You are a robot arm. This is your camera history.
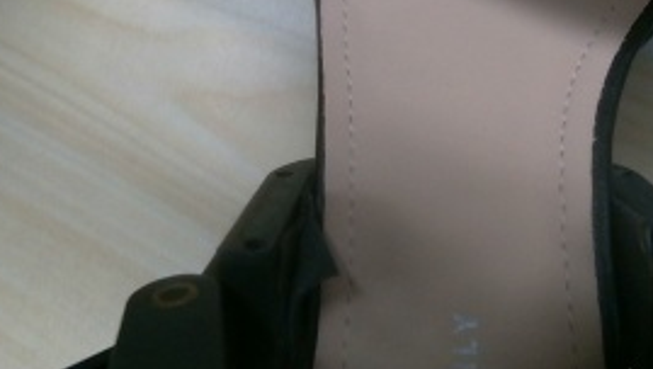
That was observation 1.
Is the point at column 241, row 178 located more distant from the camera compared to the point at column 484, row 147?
Yes
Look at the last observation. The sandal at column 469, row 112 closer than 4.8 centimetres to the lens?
No
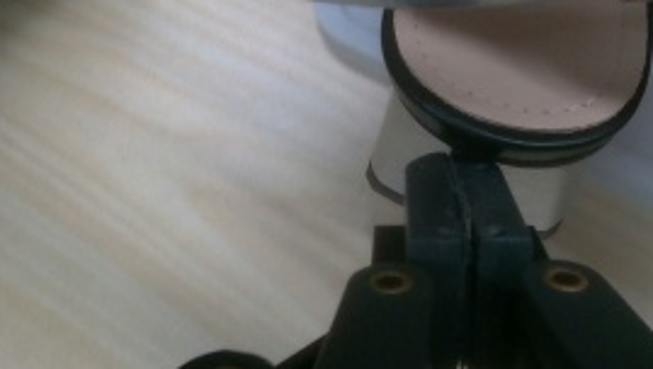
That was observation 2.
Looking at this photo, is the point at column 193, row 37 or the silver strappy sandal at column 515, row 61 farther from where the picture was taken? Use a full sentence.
Of the point at column 193, row 37 and the silver strappy sandal at column 515, row 61, the one farther from the camera is the point at column 193, row 37.
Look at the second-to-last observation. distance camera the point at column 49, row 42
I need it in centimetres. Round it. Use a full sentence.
The distance from the camera to the point at column 49, row 42 is 18 centimetres.
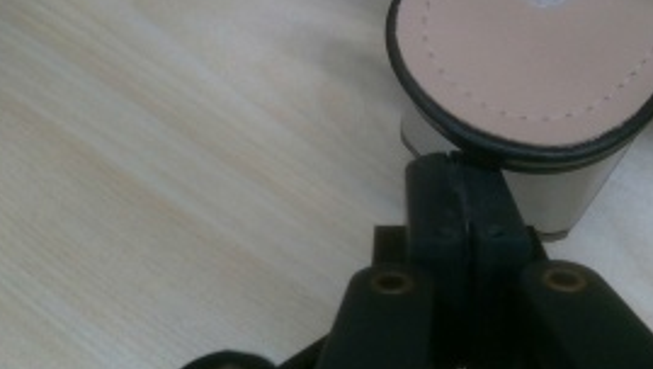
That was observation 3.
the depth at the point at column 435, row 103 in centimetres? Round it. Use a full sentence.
The point at column 435, row 103 appears at a camera distance of 9 centimetres.
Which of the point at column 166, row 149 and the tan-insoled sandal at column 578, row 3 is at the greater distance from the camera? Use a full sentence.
For the point at column 166, row 149 versus the tan-insoled sandal at column 578, row 3, the deeper object is the point at column 166, row 149.
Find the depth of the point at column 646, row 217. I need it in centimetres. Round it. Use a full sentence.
Looking through the camera, the point at column 646, row 217 is about 14 centimetres away.
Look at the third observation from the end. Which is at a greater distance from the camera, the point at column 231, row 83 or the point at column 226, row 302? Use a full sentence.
As for the point at column 231, row 83 and the point at column 226, row 302, the farther away is the point at column 231, row 83.
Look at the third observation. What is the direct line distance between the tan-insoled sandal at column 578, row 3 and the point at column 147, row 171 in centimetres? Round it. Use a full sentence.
The 3D distance between the tan-insoled sandal at column 578, row 3 and the point at column 147, row 171 comes to 14 centimetres.
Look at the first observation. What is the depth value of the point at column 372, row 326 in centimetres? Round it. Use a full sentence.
The picture puts the point at column 372, row 326 at a depth of 8 centimetres.
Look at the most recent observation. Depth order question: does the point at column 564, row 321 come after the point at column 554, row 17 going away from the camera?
No
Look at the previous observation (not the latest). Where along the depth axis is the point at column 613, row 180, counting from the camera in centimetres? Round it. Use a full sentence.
As far as I can tell, the point at column 613, row 180 is 15 centimetres from the camera.
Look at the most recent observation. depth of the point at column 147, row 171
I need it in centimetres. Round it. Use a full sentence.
The picture puts the point at column 147, row 171 at a depth of 18 centimetres.
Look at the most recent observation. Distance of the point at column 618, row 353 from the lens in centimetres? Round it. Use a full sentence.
The estimated depth of the point at column 618, row 353 from the camera is 5 centimetres.
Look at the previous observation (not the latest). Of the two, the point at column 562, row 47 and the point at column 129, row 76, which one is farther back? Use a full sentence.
Of the point at column 562, row 47 and the point at column 129, row 76, the more remote from the camera is the point at column 129, row 76.
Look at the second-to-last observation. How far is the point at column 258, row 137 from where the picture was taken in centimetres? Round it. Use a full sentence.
Relative to the camera, the point at column 258, row 137 sits at a depth of 18 centimetres.
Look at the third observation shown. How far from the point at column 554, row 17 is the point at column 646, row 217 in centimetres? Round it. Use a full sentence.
A string stretched from the point at column 646, row 217 to the point at column 554, row 17 would measure 8 centimetres.
